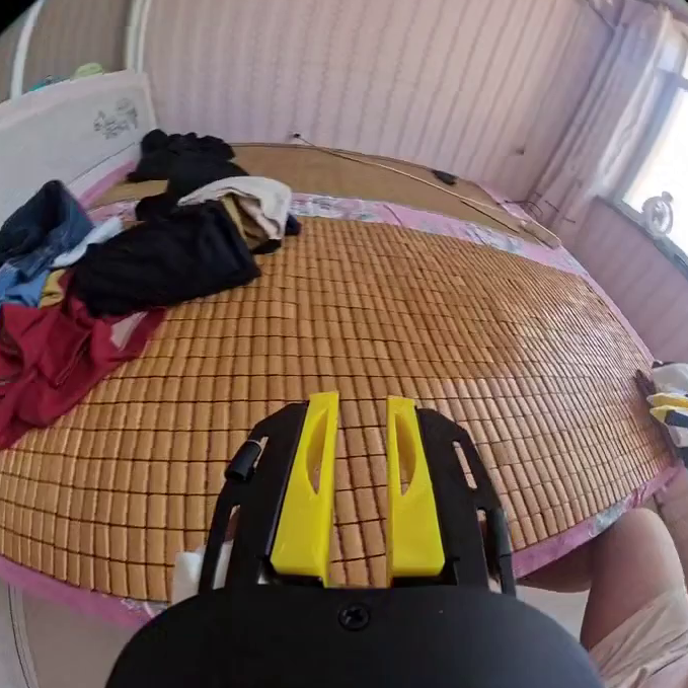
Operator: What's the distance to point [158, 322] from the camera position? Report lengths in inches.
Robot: approx. 16.5 inches
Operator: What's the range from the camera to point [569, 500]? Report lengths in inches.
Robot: approx. 12.3 inches
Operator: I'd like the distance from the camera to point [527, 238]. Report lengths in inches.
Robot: approx. 44.7 inches
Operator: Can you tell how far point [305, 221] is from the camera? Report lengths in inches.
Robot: approx. 29.2 inches
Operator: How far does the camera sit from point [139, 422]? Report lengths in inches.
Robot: approx. 12.1 inches
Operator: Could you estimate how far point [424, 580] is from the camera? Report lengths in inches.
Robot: approx. 2.0 inches
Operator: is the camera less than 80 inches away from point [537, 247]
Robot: yes
